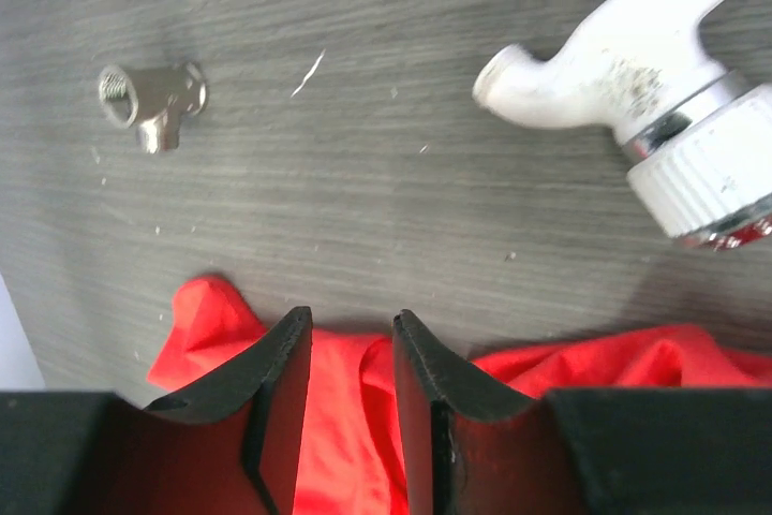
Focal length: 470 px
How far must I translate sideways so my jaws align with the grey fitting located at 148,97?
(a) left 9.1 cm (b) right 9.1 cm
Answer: (a)
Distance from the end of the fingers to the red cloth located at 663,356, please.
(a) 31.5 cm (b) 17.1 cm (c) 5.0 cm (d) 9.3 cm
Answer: (d)
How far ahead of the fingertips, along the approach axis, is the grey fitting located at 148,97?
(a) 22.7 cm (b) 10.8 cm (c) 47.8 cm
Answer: (b)
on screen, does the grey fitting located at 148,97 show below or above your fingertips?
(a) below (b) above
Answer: (b)
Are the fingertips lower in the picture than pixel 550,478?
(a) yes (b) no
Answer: (b)
